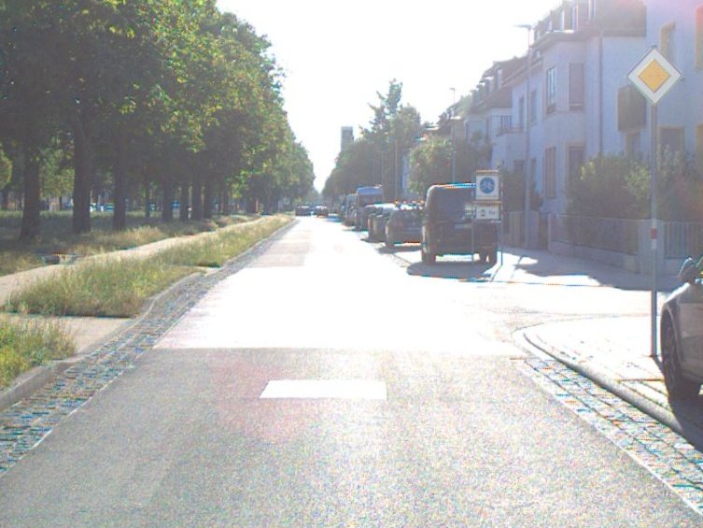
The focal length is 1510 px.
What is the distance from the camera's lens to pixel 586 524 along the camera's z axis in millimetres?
7124

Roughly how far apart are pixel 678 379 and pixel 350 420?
3.12 meters

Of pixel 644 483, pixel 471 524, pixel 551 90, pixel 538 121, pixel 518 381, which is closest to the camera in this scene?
pixel 471 524

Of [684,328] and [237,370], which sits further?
[237,370]

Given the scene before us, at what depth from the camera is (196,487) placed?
7.84 meters

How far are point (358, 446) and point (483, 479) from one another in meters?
1.19

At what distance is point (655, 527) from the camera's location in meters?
7.02

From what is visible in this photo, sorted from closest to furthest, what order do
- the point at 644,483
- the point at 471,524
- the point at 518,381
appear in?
the point at 471,524, the point at 644,483, the point at 518,381

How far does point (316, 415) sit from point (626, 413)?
7.76 feet

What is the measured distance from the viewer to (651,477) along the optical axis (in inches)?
331

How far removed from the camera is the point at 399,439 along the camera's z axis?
373 inches

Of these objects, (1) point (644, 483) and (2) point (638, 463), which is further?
(2) point (638, 463)

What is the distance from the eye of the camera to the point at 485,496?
7719 millimetres

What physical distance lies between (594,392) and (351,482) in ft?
16.7

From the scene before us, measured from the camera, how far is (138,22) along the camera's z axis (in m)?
41.8

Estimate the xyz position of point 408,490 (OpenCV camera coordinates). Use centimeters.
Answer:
(29, 110, 775)

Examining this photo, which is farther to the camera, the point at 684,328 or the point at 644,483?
the point at 684,328

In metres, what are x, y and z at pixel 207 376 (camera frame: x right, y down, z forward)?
(-1.24, 0.92, 13.07)

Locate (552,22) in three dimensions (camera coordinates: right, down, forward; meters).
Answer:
(9.28, -10.62, 69.17)

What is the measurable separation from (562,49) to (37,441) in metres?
48.7

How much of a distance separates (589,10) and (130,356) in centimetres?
4674

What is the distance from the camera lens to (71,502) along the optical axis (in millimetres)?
7485

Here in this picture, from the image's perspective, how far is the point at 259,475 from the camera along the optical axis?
8.20 metres
